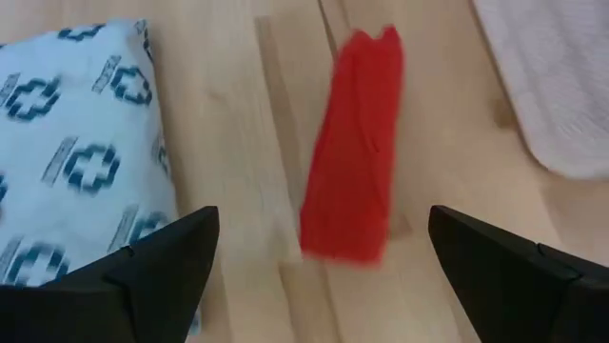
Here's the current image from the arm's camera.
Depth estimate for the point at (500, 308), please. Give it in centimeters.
about 7.5cm
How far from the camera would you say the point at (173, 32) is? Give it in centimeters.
about 20.4cm
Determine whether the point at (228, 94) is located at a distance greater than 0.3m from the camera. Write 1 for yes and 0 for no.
0
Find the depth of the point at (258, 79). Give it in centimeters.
about 19.3cm
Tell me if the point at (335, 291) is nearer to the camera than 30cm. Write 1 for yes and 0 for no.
1
